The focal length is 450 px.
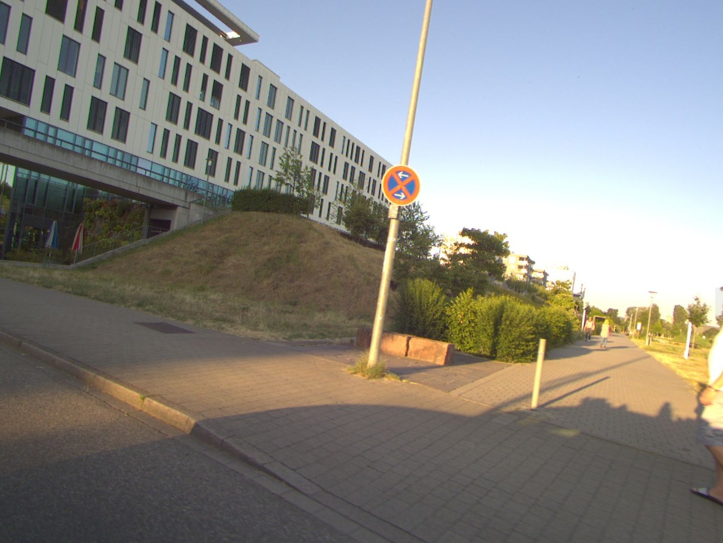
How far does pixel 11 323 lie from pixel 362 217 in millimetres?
25616

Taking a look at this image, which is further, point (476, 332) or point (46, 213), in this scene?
point (46, 213)

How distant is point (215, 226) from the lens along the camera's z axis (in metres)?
29.4

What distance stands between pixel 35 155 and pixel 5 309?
20.9m

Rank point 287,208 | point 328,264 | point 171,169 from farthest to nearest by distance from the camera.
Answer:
point 171,169, point 287,208, point 328,264

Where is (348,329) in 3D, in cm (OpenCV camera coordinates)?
(-35, 159, 1275)

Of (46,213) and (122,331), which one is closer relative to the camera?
(122,331)

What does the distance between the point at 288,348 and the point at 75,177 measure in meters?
26.1

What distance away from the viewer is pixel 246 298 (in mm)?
19525

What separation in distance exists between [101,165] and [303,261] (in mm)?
14782

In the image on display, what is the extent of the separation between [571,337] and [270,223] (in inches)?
749

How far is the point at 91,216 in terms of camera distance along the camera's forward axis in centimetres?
3759

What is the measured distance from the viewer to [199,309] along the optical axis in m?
11.9

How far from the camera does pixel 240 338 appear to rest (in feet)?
27.5

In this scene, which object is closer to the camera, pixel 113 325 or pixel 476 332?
pixel 113 325

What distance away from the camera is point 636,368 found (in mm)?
13964

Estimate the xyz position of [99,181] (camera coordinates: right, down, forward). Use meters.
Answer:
(-15.92, -5.23, 27.95)

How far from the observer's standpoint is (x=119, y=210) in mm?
35617

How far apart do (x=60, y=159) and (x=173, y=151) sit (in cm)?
1975

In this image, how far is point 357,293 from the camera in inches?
771

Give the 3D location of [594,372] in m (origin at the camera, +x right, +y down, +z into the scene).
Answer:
(5.84, 2.44, 10.87)

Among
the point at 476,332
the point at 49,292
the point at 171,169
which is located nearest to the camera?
the point at 476,332

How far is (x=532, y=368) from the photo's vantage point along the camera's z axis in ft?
32.3
